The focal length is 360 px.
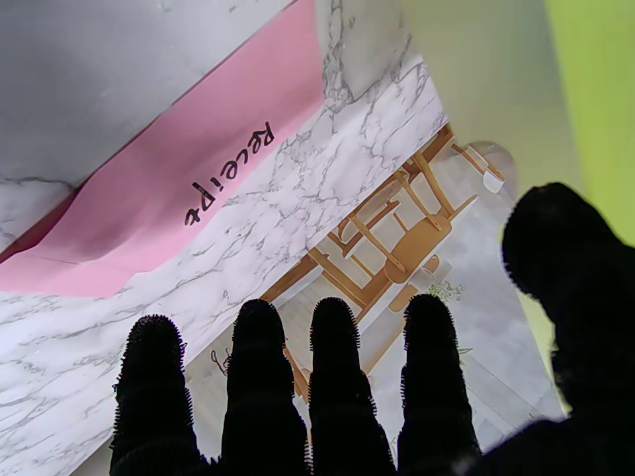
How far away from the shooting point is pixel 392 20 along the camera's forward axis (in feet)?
0.700

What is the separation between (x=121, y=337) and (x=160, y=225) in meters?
0.107

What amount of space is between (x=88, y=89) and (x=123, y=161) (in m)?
0.034

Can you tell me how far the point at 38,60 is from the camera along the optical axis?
3.81 inches

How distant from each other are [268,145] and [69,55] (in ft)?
0.373

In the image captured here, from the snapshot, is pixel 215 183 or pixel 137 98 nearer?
pixel 137 98

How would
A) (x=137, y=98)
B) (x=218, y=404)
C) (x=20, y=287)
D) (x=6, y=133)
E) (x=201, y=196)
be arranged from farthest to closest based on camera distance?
1. (x=218, y=404)
2. (x=201, y=196)
3. (x=20, y=287)
4. (x=137, y=98)
5. (x=6, y=133)

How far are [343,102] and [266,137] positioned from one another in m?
0.071

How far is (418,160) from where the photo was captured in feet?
2.242

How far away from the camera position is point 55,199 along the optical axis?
0.433 ft

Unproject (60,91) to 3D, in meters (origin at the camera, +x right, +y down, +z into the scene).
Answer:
(-0.072, -0.041, 0.106)

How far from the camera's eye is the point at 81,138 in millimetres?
122

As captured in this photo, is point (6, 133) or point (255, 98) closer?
point (6, 133)

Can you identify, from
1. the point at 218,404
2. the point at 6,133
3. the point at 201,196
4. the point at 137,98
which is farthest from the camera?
the point at 218,404

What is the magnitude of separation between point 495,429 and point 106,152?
61.4 centimetres

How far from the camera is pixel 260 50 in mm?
152

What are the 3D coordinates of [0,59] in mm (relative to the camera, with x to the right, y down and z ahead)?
(-75, -43, 91)

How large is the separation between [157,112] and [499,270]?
68.7cm

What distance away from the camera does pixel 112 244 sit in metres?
0.173

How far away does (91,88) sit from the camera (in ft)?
0.369

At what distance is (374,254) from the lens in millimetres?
641

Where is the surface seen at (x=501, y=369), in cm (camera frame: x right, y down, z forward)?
(30.5, 21.8, 57.2)

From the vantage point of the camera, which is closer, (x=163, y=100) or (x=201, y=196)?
(x=163, y=100)
